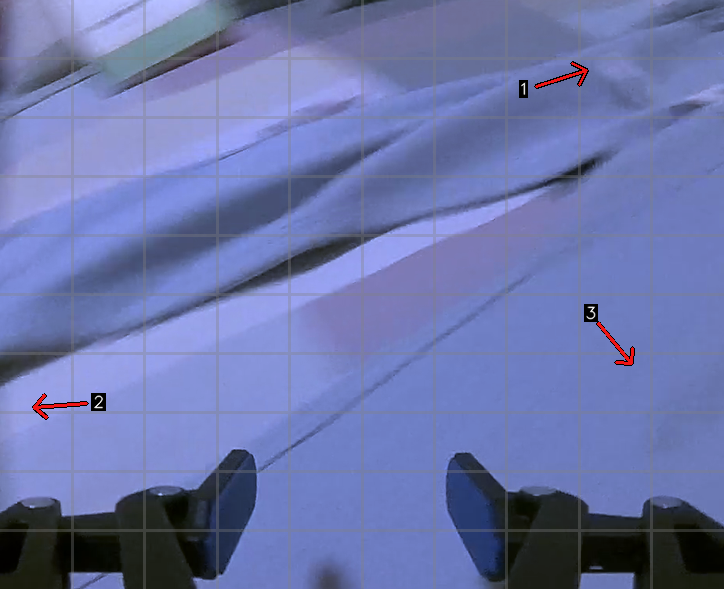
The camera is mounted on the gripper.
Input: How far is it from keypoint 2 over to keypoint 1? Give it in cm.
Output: 43 centimeters.
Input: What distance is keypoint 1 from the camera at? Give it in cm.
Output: 40 centimeters.
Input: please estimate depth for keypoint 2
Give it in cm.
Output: 28 centimeters.
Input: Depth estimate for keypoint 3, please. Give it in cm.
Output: 25 centimeters.
